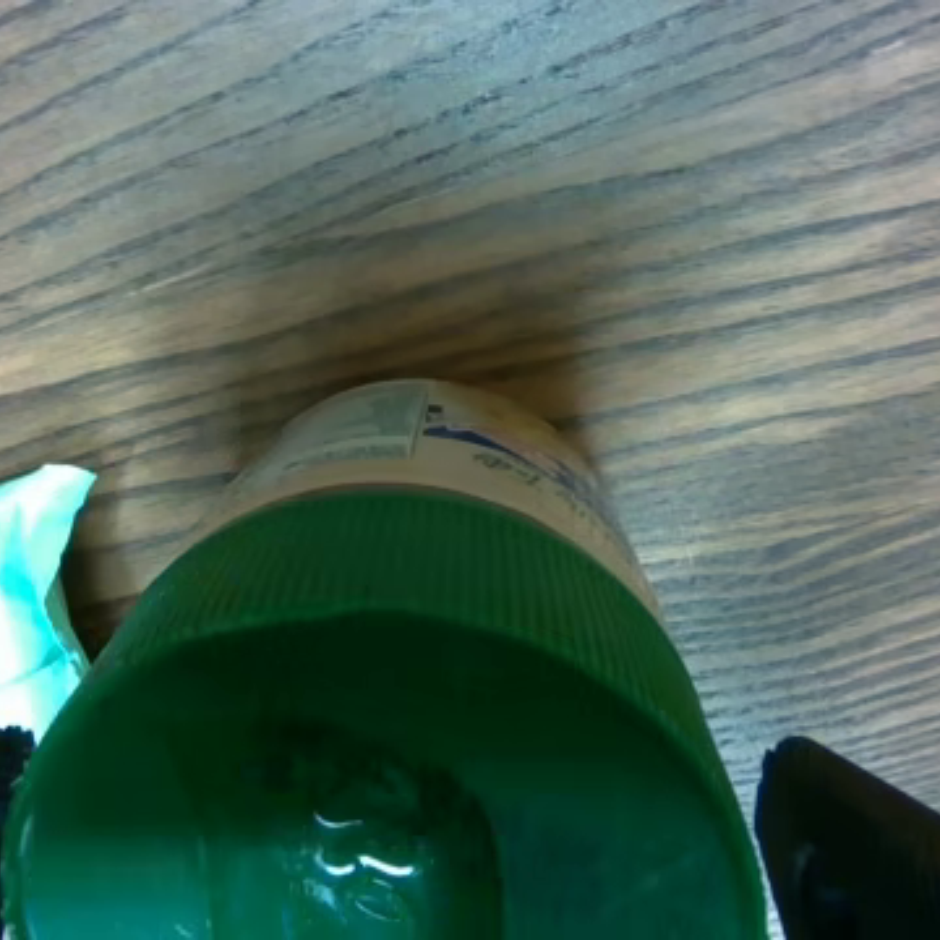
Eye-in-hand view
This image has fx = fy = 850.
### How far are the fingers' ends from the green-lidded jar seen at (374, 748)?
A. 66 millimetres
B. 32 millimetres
B.

